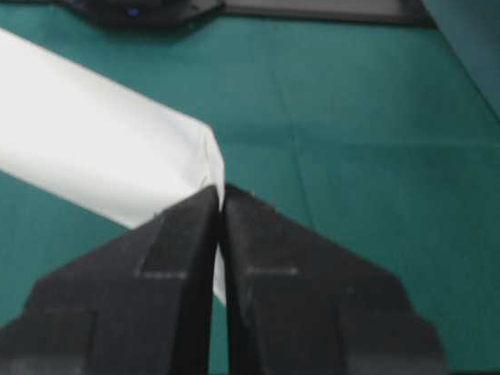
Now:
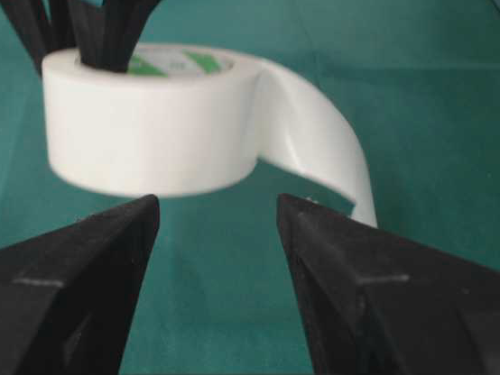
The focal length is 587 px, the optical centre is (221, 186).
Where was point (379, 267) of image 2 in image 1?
on the gripper
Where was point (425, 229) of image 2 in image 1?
hidden
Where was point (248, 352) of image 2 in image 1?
out of view
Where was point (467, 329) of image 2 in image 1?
on the gripper
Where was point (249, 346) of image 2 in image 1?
out of view
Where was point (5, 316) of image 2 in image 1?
on the gripper
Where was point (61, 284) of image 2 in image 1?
on the gripper
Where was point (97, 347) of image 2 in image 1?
on the gripper
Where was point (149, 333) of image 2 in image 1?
out of view
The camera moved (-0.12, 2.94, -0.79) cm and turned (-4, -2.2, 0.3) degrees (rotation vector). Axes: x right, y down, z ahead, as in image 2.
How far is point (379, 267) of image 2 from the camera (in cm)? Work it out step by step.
Match in image 1: it moves with the camera, so can't triangulate
Depth ≈ 9.3 cm
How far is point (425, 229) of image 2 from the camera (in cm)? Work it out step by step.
Match in image 1: hidden, so can't triangulate
Depth ≈ 40.5 cm
